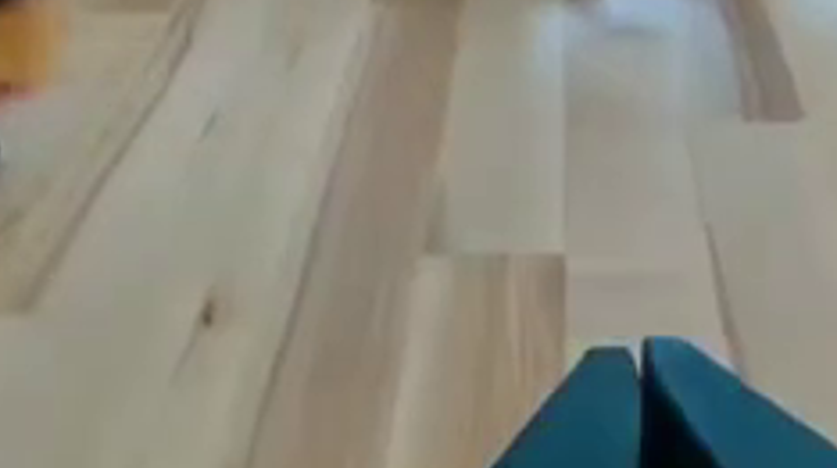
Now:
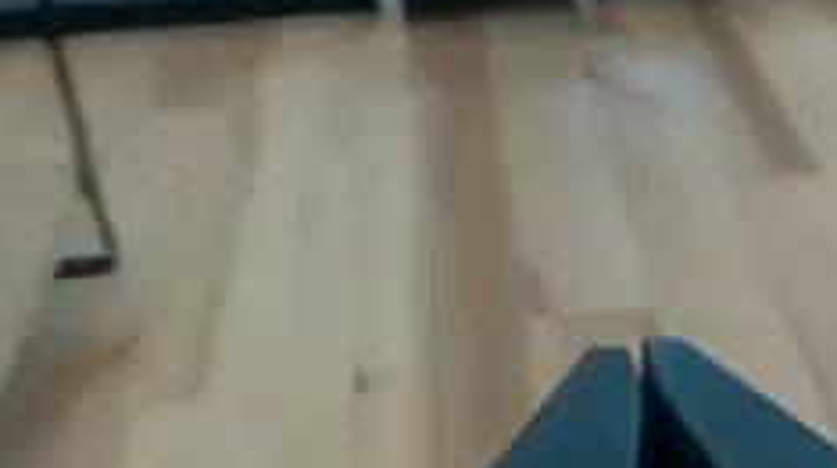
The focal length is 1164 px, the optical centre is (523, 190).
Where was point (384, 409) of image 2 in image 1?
[228, 340]
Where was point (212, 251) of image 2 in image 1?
[104, 158]
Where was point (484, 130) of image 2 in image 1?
[438, 52]
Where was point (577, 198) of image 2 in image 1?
[518, 129]
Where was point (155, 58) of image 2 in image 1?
out of view
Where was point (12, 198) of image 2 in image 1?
out of view
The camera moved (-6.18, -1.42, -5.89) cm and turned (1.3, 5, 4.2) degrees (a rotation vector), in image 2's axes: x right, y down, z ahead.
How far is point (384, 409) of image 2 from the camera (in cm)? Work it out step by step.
In image 1: (228, 340)
Lens distortion: small
Without the rotation = (228, 340) rotated by (-1.3, -5, -4.2) degrees = (129, 397)
Parallax in x = 129 - 384 = -255 px
Pixels from centre = 129 - 523 = -394 px
Depth = (focal length * move right - pixels from centre * move ahead) / parallax = (1164 * (-6.18) - (-394) * (-5.89)) / (-255) = (-7193.52 - 2320.66) / (-255) = -9514.18 / (-255) = 37.3 cm
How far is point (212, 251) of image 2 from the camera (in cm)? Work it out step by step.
In image 1: (104, 158)
Lens distortion: small
Without the rotation = (104, 158) rotated by (-1.3, -5, -4.2) degrees = (-15, 219)
Parallax in x = -15 - 212 = -227 px
Pixels from centre = -15 - 523 = -538 px
Depth = (focal length * move right - pixels from centre * move ahead) / parallax = (1164 * (-6.18) - (-538) * (-5.89)) / (-227) = (-7193.52 - 3168.82) / (-227) = -10362.34 / (-227) = 45.6 cm
